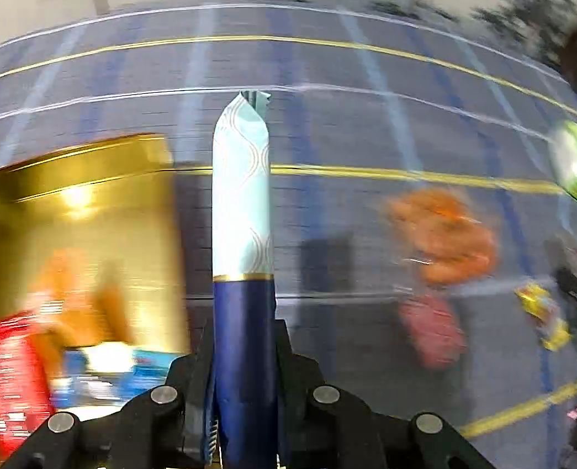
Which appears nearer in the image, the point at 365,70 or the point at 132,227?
the point at 132,227

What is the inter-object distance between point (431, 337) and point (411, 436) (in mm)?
154

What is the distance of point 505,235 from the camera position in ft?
0.913

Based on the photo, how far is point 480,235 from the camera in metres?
0.241

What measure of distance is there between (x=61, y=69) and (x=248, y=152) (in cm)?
41.8

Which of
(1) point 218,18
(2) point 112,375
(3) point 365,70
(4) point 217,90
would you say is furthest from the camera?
(1) point 218,18

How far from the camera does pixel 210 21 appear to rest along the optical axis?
0.397m

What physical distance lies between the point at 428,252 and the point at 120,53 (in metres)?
0.414

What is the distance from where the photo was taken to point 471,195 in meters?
0.294

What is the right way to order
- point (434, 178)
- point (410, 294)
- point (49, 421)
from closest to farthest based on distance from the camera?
point (49, 421) < point (410, 294) < point (434, 178)

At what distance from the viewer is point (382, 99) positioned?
342 millimetres

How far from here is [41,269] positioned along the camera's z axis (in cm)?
21.5

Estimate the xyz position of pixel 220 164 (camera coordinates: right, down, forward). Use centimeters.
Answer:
(-1.9, -2.0, 9.2)

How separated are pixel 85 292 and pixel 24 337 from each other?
2.90 inches

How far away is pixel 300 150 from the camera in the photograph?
0.958 feet

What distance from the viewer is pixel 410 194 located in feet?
0.933

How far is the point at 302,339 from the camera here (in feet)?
0.712

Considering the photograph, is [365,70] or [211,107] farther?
[365,70]

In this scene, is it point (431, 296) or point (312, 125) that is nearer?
point (431, 296)

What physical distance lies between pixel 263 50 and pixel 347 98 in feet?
0.405

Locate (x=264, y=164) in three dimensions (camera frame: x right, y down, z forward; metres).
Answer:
(-0.007, -0.020, 0.094)

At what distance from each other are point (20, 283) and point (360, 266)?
269 mm

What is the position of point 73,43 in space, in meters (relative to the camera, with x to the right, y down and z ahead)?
(-0.303, -0.284, 0.363)
